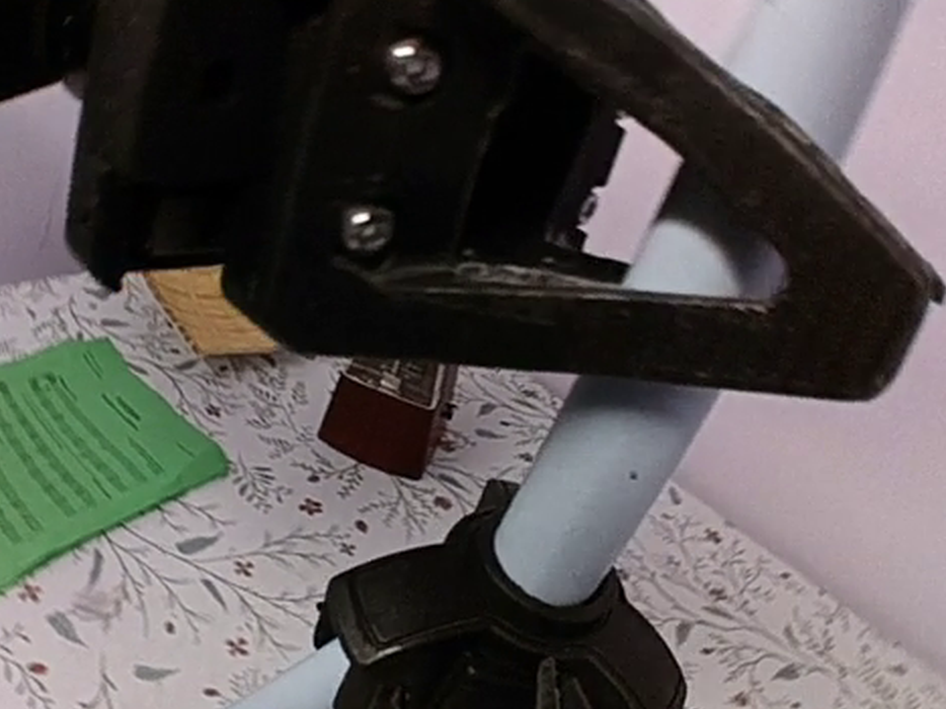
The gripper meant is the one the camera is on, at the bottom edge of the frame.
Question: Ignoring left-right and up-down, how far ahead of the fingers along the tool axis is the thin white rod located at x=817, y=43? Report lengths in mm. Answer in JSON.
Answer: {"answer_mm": 10}

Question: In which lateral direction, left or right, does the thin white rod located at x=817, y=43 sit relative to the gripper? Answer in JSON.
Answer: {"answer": "right"}

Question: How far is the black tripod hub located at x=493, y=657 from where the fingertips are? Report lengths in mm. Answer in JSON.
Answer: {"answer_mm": 8}

